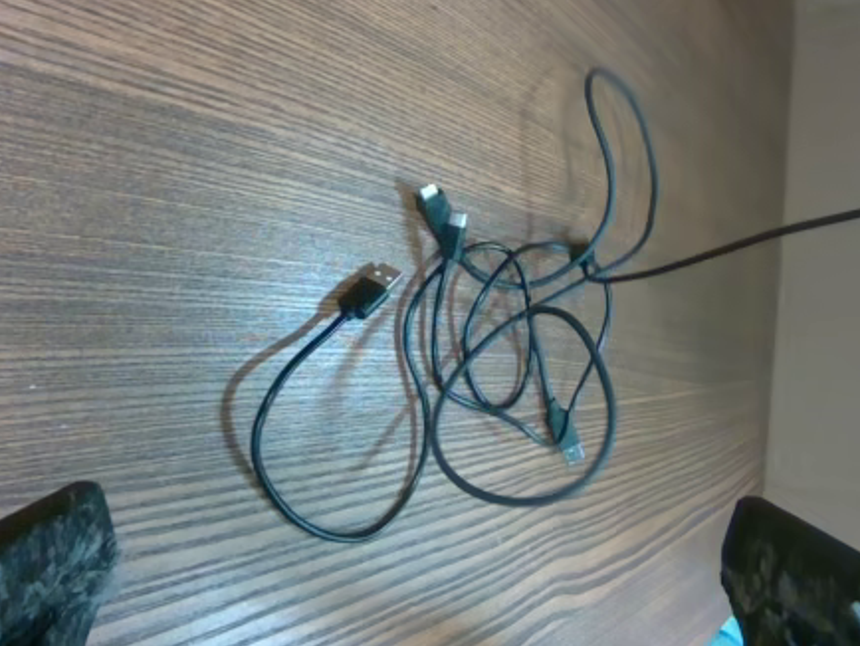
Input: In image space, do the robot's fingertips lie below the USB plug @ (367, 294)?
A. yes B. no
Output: A.
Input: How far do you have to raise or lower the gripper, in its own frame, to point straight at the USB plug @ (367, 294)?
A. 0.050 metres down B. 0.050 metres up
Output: A.
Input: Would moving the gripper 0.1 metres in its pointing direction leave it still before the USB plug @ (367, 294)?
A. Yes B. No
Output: A.
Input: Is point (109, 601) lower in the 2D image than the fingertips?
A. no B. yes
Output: B.
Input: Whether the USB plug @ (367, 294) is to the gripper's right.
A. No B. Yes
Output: A.
